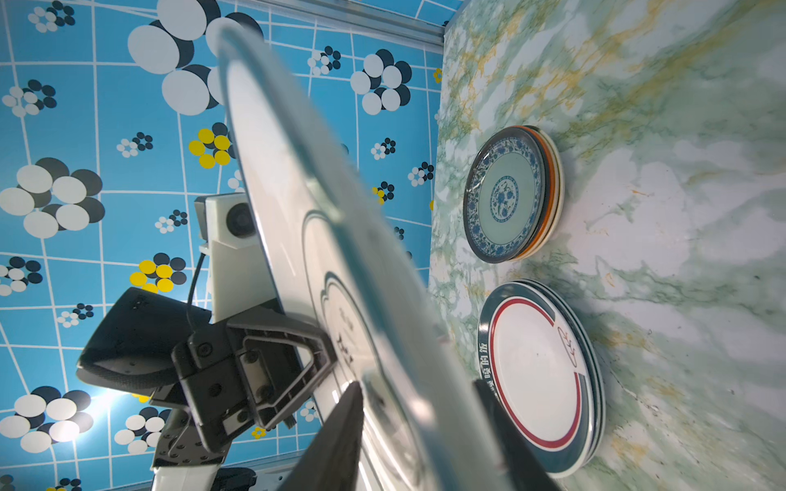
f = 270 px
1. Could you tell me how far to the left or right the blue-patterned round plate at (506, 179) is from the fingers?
Right 112 mm
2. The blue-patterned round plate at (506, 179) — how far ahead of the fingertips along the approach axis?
257 mm
